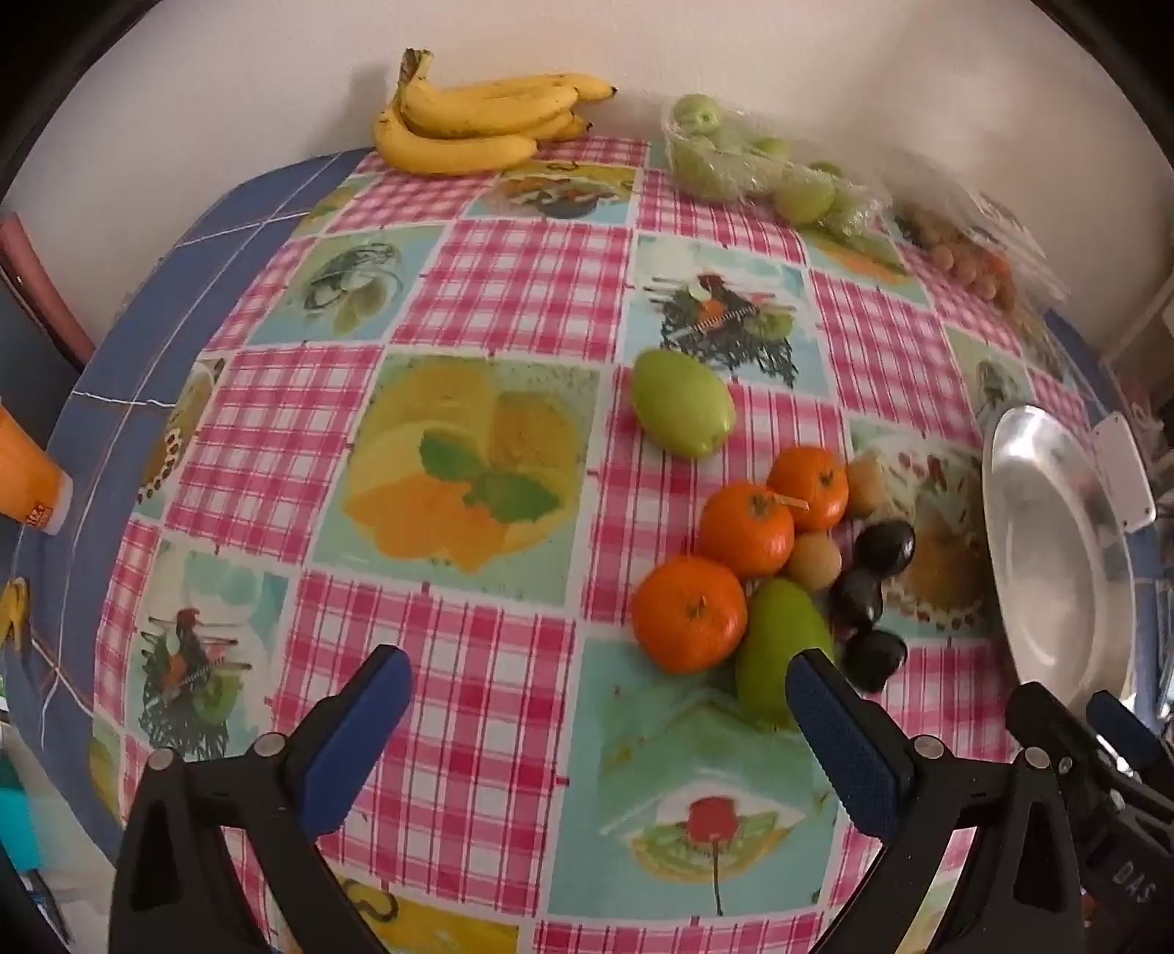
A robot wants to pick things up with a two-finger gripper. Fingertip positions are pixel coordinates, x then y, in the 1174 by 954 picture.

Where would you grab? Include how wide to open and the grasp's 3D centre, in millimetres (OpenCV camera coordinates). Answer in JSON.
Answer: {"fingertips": [[612, 382], [735, 456]], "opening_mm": 65, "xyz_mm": [35, -44, 195]}

